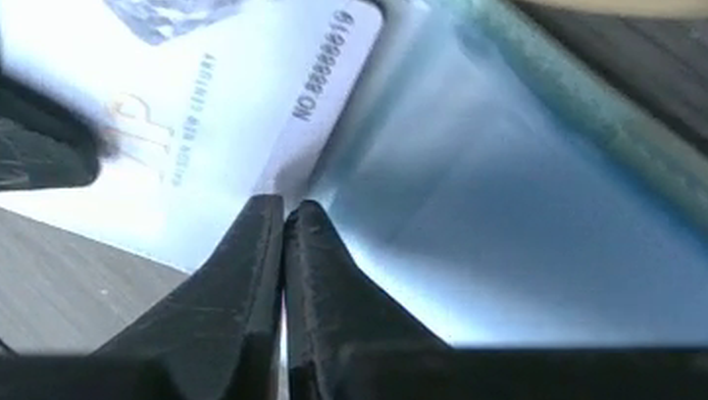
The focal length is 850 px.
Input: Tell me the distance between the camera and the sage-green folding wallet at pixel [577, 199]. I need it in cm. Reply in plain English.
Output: The sage-green folding wallet at pixel [577, 199] appears at a camera distance of 11.9cm.
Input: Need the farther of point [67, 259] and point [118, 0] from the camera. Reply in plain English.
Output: Comparing how far point [67, 259] and point [118, 0] are from the camera, the farther is point [67, 259].
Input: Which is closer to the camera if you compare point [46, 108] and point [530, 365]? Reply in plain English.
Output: Between point [46, 108] and point [530, 365], the one more in the foreground is point [530, 365].
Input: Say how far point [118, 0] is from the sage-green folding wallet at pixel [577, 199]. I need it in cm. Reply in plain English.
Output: The real-world distance between point [118, 0] and the sage-green folding wallet at pixel [577, 199] is approximately 7.1cm.
